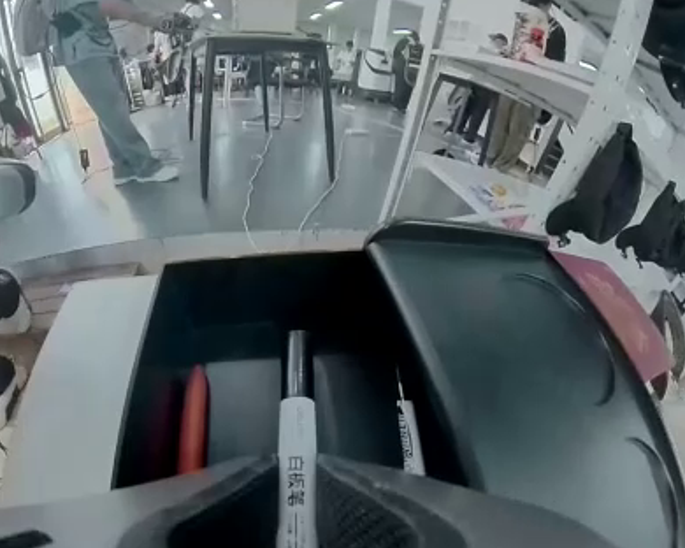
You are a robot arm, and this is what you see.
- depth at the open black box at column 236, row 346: 14.2 cm
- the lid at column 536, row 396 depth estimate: 8.8 cm
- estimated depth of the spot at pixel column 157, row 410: 8.3 cm
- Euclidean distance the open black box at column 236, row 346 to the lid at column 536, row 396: 15.0 cm
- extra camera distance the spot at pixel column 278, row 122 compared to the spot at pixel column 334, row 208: 113.7 cm
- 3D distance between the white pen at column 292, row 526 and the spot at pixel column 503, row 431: 8.8 cm
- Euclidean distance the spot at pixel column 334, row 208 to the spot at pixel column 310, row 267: 120.4 cm
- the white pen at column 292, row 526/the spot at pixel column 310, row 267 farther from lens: The spot at pixel column 310, row 267
